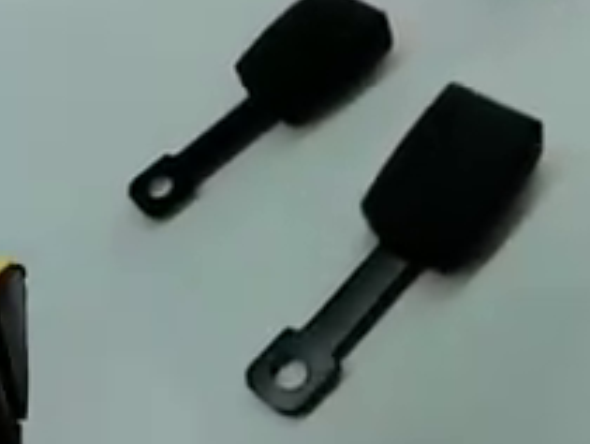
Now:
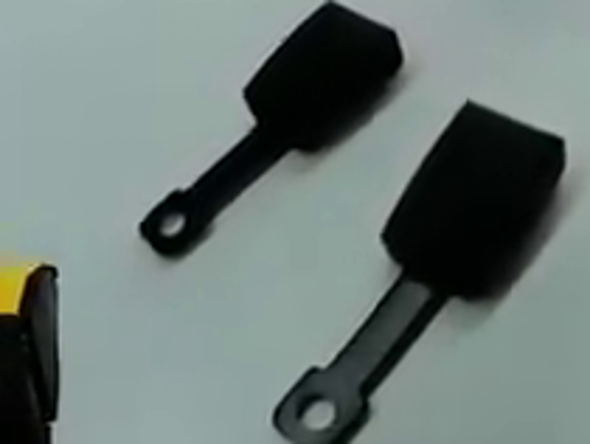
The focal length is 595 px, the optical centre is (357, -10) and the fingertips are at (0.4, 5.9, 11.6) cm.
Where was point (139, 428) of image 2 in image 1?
[116, 381]
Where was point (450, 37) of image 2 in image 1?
[440, 24]
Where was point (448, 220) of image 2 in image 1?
[427, 196]
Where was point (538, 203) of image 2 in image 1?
[515, 184]
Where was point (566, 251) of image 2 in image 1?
[542, 230]
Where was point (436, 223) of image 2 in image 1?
[416, 198]
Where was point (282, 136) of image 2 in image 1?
[271, 108]
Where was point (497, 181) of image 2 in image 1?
[478, 162]
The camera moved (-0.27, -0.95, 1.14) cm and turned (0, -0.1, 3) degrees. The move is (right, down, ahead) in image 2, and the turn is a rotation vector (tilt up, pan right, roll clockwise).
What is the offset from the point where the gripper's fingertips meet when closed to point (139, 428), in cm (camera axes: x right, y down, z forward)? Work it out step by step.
Match in image 1: (116, 381)
Lens distortion: too large to triangulate
Depth ≈ 18.2 cm
Right of the camera ≈ -8.9 cm
Down from the camera ≈ 17.9 cm
From the fingertips = (right, down, depth) − fingertips = (-8.9, 17.9, 18.2) − (0.4, 5.9, 11.6) = (-9.3, 12.0, 6.6) cm
Would the fingertips close on that exact spot? no
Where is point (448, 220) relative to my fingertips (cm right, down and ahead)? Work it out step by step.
Match in image 1: (427, 196)
Lens distortion: too large to triangulate
Depth ≈ 21.5 cm
Right of the camera ≈ 3.5 cm
Down from the camera ≈ 8.8 cm
From the fingertips = (right, down, depth) − fingertips = (3.5, 8.8, 21.5) − (0.4, 5.9, 11.6) = (3.1, 2.9, 9.9) cm
Would the fingertips close on that exact spot? no
